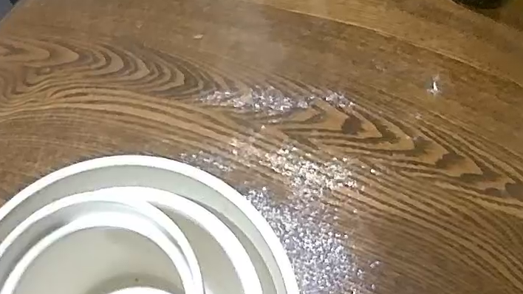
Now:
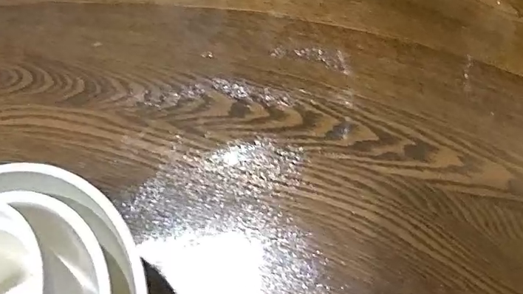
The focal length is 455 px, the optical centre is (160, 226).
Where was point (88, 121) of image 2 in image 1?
[190, 117]
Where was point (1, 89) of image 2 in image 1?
[86, 71]
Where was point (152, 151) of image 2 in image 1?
[265, 159]
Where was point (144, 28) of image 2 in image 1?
[247, 27]
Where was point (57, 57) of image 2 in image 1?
[151, 44]
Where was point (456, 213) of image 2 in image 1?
out of view
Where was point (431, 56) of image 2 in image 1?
out of view
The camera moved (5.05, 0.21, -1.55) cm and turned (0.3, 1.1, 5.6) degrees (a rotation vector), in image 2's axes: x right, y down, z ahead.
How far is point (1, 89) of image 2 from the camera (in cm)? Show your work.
Match in image 1: (86, 71)
Lens distortion: too large to triangulate
Depth ≈ 30.6 cm
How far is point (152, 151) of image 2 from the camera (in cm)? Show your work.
Match in image 1: (265, 159)
Lens distortion: small
Without the rotation = (265, 159) rotated by (-0.3, -1.1, -5.6) degrees = (249, 152)
Disparity in x = 249 - 152 = 97 px
Pixels from centre = 249 - 160 = 89 px
Depth = (focal length · move right - pixels from centre · move ahead) / disparity = (455 · 5.05 - 89 · (-1.55)) / 97 = (2297.75 - (-137.95)) / 97 = 2435.7 / 97 = 25.1 cm
